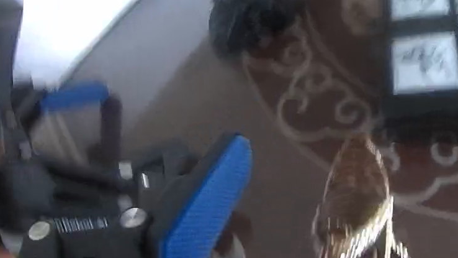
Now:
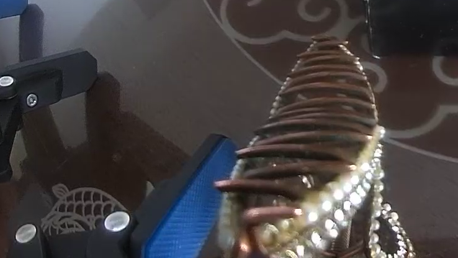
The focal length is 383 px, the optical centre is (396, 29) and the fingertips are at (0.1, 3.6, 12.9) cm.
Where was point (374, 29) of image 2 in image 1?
[388, 131]
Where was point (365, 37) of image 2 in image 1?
[384, 131]
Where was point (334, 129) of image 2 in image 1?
[362, 201]
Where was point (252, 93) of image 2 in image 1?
[309, 179]
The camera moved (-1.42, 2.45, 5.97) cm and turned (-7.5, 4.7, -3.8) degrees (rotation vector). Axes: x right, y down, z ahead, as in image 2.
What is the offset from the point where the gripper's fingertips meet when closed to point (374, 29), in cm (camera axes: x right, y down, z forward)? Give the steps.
Match in image 1: (388, 131)
Lens distortion: too large to triangulate
Depth by eye ≈ 12.5 cm
Right of the camera = (x - centre x) · depth / focal length = (374 - 396) · 12.5 / 383 = -0.7 cm
Down from the camera = (y - centre y) · depth / focal length = (29 - 29) · 12.5 / 383 = 0.0 cm
From the fingertips = (right, down, depth) - fingertips = (-0.7, 0.0, 12.5) - (0.1, 3.6, 12.9) = (-0.8, -3.6, -0.4) cm
Between the fingers? no
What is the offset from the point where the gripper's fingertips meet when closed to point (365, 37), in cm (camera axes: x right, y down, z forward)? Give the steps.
Match in image 1: (384, 131)
Lens distortion: too large to triangulate
Depth by eye ≈ 14.3 cm
Right of the camera = (x - centre x) · depth / focal length = (365 - 396) · 14.3 / 383 = -1.2 cm
Down from the camera = (y - centre y) · depth / focal length = (37 - 29) · 14.3 / 383 = 0.3 cm
From the fingertips = (right, down, depth) - fingertips = (-1.2, 0.3, 14.3) - (0.1, 3.6, 12.9) = (-1.3, -3.3, 1.4) cm
Between the fingers? no
